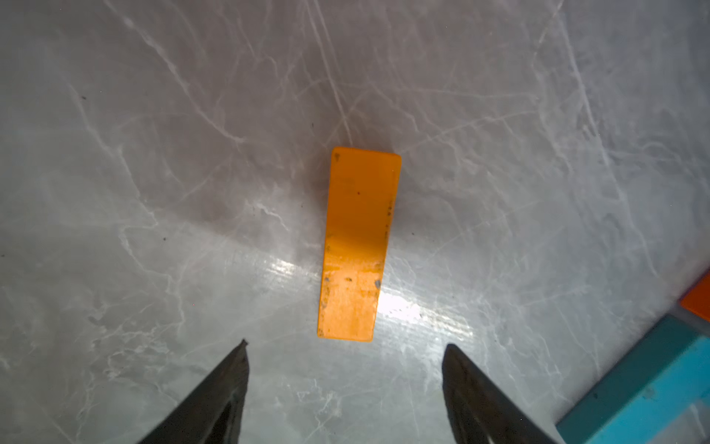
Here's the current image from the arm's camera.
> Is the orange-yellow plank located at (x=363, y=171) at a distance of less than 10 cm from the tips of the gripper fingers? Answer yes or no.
yes
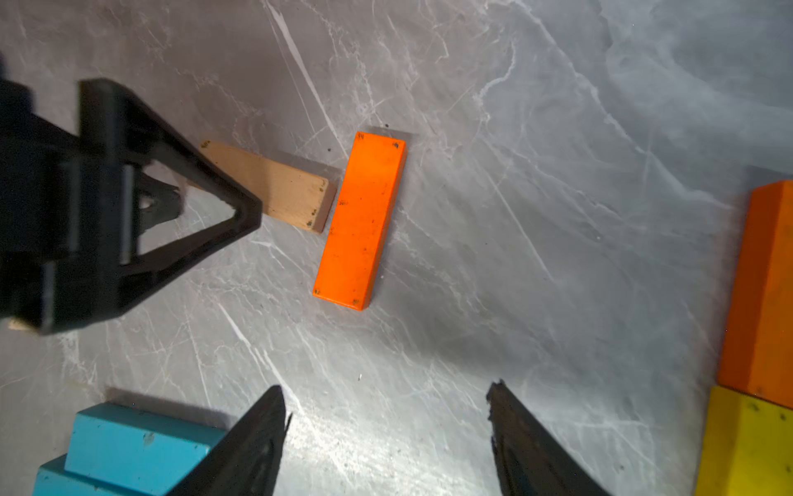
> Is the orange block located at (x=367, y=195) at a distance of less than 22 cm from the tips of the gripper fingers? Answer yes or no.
yes
